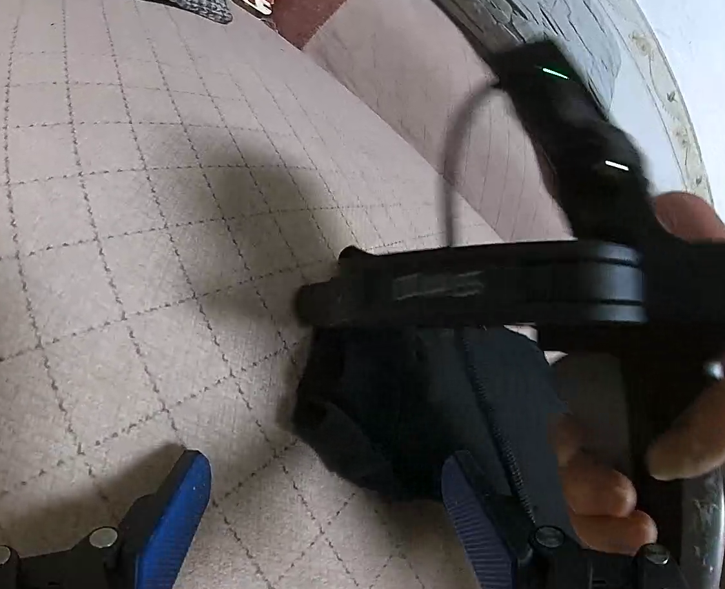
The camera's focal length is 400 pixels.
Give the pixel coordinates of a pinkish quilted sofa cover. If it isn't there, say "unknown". (71, 208)
